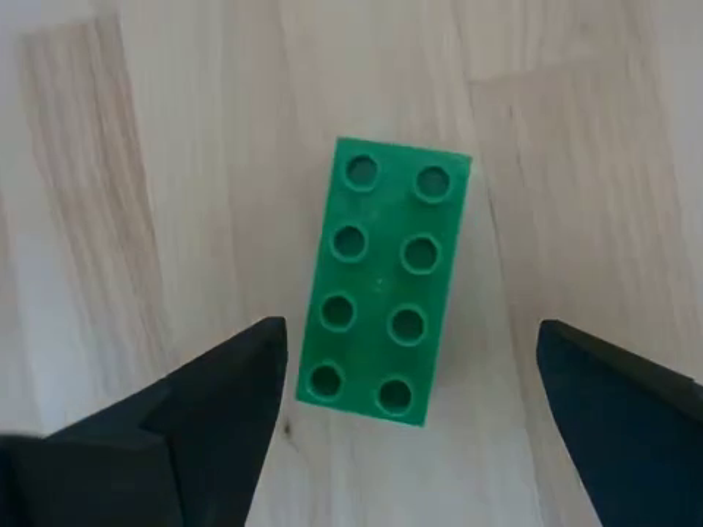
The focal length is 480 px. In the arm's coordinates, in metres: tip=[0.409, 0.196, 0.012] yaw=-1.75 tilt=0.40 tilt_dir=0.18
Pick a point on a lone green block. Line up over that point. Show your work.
Lone green block: at (381, 281)
Spot straight below the gripper: (412, 340)
Error right in the picture ≈ -0.007 m
Error up in the picture ≈ 0.013 m
Picture right, in the arm's axes = (cos(yaw), sin(yaw)) = (cos(-1.75), sin(-1.75)) = (-0.178, -0.984)
Picture up, in the arm's axes = (-sin(yaw), cos(yaw)) = (0.984, -0.178)
Move = error right × picture right + error up × picture up = -0.007 × (-0.178, -0.984) + 0.013 × (0.984, -0.178) = (0.014, 0.005) m
Target = tip + move = (0.409, 0.196) + (0.014, 0.005) = (0.423, 0.201) m
Distance to move = √(0.014² + 0.005²) = 0.015 m
Lined up before the move (within 0.02 m)? 0.015 < 0.02, so yes
